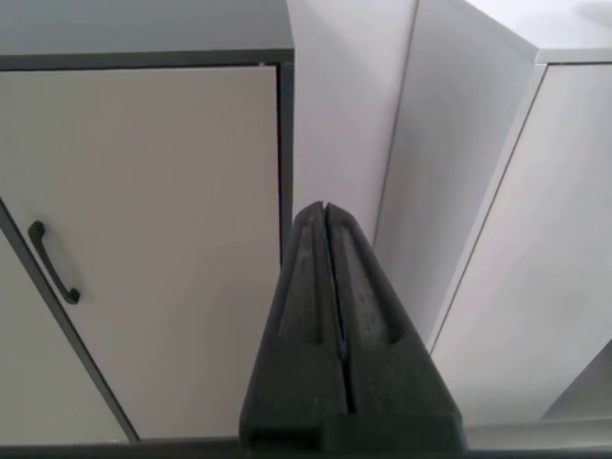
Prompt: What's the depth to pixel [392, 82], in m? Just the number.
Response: 0.655

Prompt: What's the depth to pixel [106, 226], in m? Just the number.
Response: 0.411

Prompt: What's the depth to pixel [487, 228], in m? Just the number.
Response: 0.461

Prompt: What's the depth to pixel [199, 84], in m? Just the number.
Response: 0.330

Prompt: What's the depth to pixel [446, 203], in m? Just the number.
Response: 0.517

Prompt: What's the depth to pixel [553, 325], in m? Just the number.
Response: 0.598

